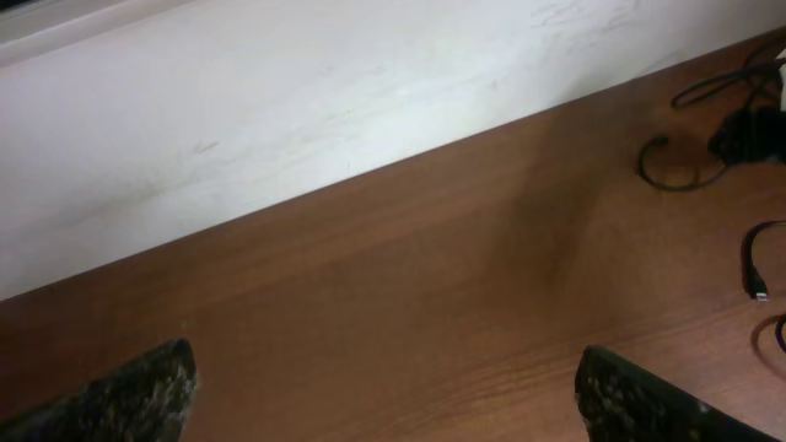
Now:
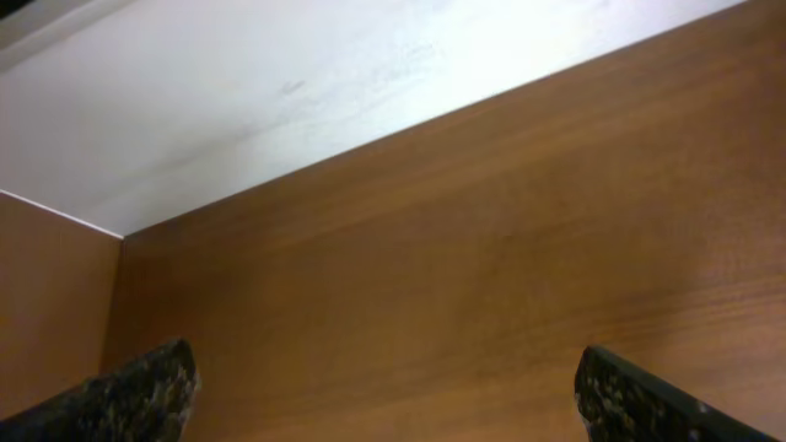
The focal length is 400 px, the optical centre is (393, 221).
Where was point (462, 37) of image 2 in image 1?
[372, 108]
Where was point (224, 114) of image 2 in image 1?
[126, 172]
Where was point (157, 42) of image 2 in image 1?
[51, 98]
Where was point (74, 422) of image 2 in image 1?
on the gripper
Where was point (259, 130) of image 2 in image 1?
[166, 189]
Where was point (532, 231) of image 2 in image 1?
[441, 287]
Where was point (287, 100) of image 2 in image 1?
[198, 159]
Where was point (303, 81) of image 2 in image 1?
[216, 142]
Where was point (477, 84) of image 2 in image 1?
[387, 149]
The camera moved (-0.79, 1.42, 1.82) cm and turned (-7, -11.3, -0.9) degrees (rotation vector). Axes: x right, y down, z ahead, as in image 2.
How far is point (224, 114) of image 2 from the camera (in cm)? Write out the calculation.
Match in image 1: (126, 172)
Lens distortion: small
Without the rotation = (126, 172) rotated by (7, 11.3, 0.9) degrees = (225, 126)
Parallax in y = 126 − 114 = 12 px
Pixels from centre = 126 − 221 = -95 px
Depth = (focal length × move down − pixels from centre × move ahead) / parallax = (400 × 1.42 − (-95) × 1.82) / 12 = (568 − (-172.9)) / 12 = 740.9 / 12 = 61.7 cm
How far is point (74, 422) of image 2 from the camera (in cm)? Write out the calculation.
Match in image 1: it moves with the camera, so can't triangulate
Depth ≈ 6.2 cm
